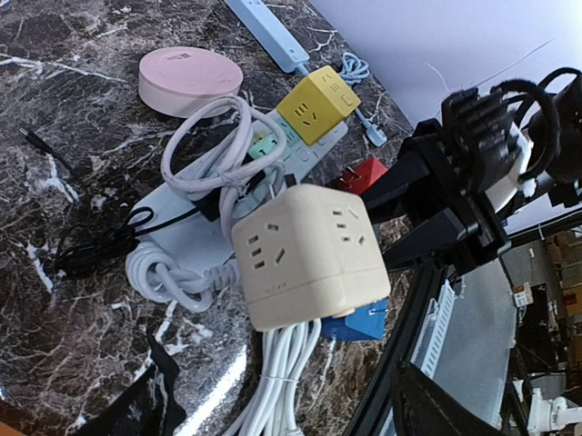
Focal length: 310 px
(1) If this photo were flipped top to bottom, would the yellow cube at (322, 100) appear to the left or right of the white power strip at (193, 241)?
Solution: right
(2) Which would a vertical shutter slit moving right-to-left across the frame expose first, the white power strip or the yellow cube at (322, 100)?
Solution: the yellow cube
(3) Printing this photo line by line beginning at the top, would the yellow cube at (322, 100) start printing later than the white power strip?
Solution: no
